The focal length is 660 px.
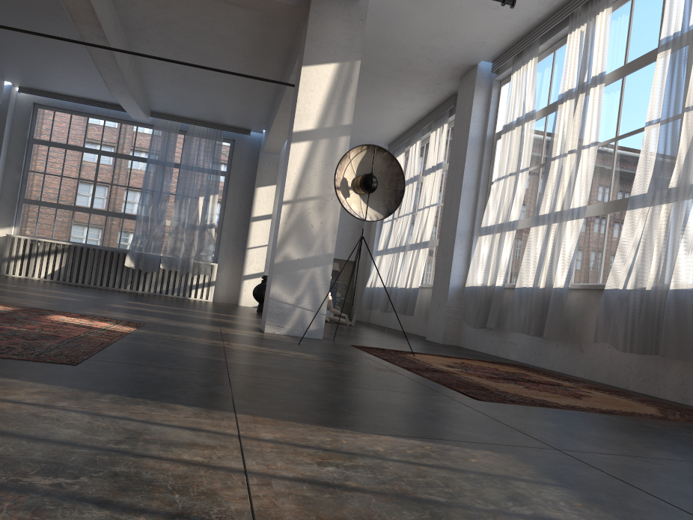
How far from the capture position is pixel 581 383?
5301 mm

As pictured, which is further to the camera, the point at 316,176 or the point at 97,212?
the point at 97,212

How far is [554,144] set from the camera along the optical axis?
23.5ft

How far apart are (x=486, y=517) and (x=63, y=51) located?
12049 mm

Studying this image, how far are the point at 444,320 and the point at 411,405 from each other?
6.35m

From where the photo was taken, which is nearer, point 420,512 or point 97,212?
point 420,512

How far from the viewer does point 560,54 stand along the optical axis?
7.65 metres

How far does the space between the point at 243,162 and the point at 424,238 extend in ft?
19.7

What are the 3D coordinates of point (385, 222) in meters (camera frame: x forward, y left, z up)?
(14.28, -0.83, 0.81)

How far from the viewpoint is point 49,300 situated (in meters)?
7.15

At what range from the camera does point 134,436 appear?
170 cm

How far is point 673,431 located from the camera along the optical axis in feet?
10.3

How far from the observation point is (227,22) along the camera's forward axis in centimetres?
922

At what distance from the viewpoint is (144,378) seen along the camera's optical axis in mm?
2687

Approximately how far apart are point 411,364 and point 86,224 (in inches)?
458

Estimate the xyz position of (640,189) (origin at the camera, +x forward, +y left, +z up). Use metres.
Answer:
(5.44, -2.45, 0.59)

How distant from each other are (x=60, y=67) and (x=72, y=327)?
9.75 metres

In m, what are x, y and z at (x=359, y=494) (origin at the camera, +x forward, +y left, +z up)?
(1.44, -0.03, -0.51)

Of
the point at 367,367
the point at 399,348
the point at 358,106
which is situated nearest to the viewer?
the point at 367,367

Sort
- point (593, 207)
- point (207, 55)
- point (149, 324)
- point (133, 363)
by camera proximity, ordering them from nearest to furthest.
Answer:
point (133, 363)
point (149, 324)
point (593, 207)
point (207, 55)

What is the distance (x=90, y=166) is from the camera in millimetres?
14776

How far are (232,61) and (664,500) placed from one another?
400 inches

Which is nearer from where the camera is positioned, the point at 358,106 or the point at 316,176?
the point at 316,176
